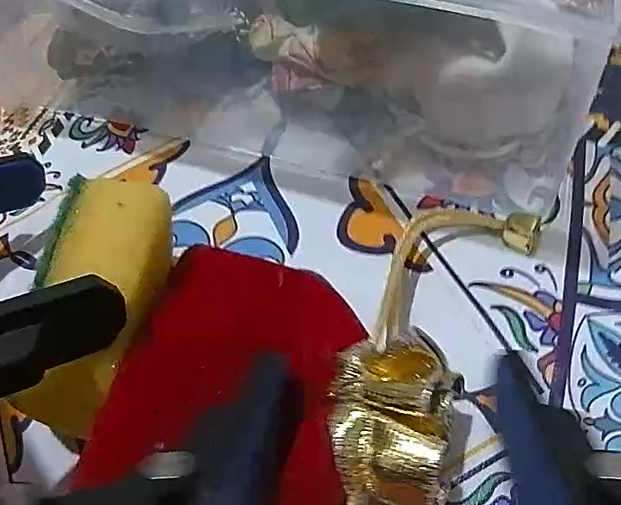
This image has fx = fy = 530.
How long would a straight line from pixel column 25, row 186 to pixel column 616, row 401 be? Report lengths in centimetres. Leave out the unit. 19.0
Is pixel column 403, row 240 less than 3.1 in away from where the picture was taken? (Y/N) N.
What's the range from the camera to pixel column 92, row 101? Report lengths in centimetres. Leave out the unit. 20.0
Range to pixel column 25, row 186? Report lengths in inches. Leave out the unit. 6.4
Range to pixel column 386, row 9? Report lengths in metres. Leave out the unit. 0.107
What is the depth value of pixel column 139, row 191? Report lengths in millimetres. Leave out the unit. 135
